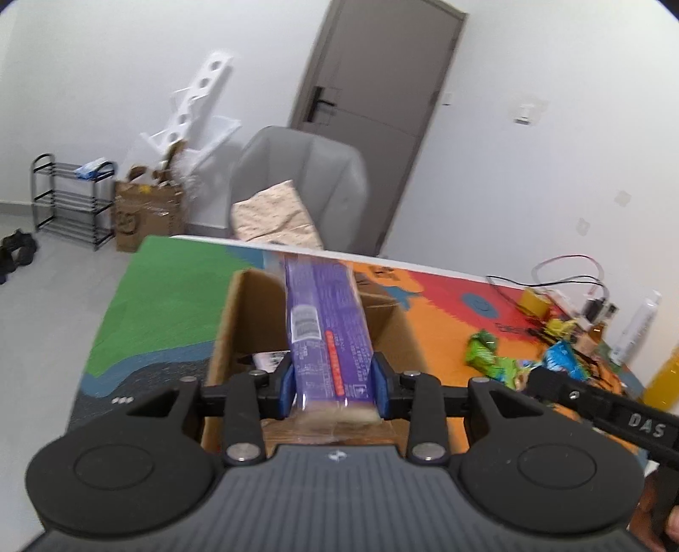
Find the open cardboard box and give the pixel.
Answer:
(231, 322)

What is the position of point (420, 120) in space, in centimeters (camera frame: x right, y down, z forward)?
(56.9, -110.9, 188.5)

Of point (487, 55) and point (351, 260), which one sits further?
point (487, 55)

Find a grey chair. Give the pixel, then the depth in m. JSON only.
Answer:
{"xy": [300, 185], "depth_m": 1.108}

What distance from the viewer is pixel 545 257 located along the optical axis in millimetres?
1038

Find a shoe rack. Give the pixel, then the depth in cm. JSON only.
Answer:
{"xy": [70, 199], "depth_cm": 149.0}

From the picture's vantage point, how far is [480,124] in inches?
56.40

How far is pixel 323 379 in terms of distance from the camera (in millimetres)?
124

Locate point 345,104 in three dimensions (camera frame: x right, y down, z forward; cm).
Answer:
(5.3, -111.5, 173.6)

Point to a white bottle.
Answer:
(637, 325)

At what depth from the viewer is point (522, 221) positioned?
1.158 meters

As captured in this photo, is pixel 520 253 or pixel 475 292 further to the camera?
pixel 520 253

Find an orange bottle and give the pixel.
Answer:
(662, 382)

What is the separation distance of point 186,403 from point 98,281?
1.731 metres

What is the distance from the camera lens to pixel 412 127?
1.906 m

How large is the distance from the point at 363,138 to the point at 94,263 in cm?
182.0

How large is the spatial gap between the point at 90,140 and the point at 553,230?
2524 millimetres

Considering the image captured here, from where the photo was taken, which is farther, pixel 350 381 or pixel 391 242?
pixel 391 242

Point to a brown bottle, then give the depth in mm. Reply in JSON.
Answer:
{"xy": [594, 335], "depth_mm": 545}

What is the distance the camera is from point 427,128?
1.926 m

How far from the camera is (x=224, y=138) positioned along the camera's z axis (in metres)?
1.505

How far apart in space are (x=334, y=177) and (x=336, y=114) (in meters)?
0.943

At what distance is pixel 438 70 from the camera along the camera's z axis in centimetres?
169.8
